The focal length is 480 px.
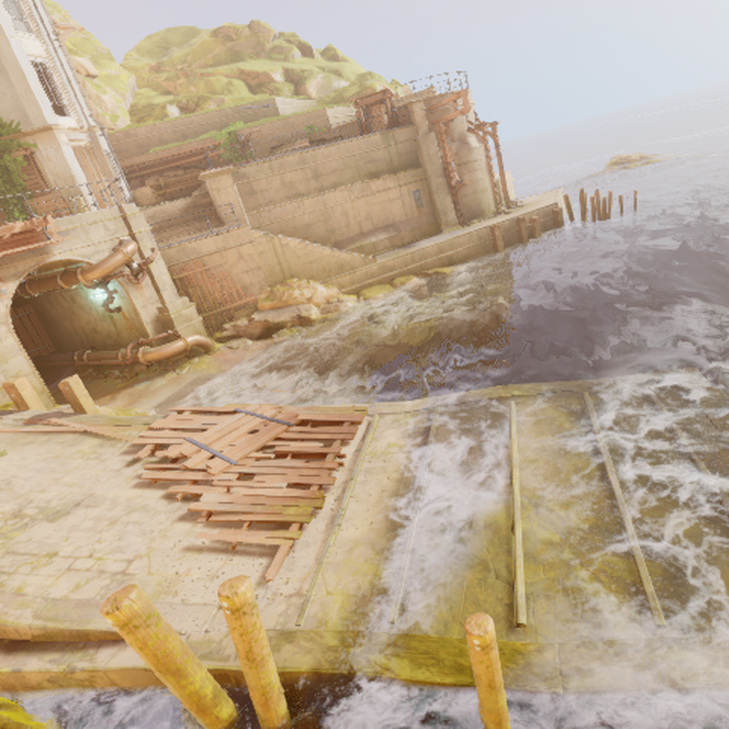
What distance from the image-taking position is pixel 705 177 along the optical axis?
1350 inches

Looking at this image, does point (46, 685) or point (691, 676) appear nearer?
point (691, 676)

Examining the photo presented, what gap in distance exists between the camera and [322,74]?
1498 inches

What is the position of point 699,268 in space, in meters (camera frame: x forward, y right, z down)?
(17.71, 13.15, -3.78)

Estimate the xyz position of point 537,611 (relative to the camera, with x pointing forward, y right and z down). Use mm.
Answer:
(6049, 2231, 3153)

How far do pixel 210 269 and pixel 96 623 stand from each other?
53.6 ft

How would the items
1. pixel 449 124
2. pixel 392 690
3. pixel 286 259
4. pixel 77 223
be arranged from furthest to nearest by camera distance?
pixel 449 124, pixel 286 259, pixel 77 223, pixel 392 690

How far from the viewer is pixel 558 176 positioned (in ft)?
207

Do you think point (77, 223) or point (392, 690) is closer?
point (392, 690)

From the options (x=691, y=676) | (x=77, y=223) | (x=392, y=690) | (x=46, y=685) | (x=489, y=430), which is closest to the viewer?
(x=691, y=676)

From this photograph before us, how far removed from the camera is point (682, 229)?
2333cm

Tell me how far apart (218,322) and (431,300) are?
9.59 metres

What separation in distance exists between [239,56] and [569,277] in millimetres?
33439

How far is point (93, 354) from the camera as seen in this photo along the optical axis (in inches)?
877

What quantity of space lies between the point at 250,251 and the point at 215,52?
27.3 metres

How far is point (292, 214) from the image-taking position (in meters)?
24.7

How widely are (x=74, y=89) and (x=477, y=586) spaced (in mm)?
31512

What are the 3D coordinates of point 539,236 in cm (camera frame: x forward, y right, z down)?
(2626, 989, -721)

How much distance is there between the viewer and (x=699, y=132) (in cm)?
6850

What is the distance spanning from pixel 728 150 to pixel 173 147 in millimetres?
49718

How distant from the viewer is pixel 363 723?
6.32 metres

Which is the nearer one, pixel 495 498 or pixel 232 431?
pixel 495 498

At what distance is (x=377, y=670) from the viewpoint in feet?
19.3
